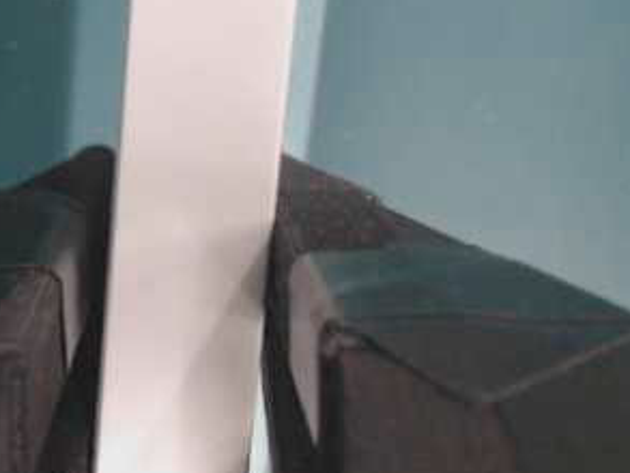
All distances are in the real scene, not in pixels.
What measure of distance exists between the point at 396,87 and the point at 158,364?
12.0 centimetres

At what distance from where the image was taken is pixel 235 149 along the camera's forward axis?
0.122m

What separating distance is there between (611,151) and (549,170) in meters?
0.011

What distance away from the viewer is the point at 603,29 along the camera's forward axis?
239 millimetres

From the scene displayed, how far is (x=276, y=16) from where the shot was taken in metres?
0.118

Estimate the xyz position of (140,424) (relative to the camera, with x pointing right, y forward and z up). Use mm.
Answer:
(-16, 130, -18)

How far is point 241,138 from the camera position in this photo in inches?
4.80

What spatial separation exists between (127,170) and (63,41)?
0.372ft

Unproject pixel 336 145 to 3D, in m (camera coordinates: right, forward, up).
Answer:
(0.004, 0.241, 0.016)

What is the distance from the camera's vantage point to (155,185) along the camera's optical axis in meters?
0.123

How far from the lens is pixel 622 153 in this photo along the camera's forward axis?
0.247 metres

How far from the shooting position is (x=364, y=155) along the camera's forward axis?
24.2 cm

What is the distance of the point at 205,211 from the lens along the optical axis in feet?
0.406

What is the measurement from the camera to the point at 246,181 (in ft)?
0.404

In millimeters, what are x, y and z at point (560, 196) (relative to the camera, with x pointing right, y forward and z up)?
(43, 247, 7)
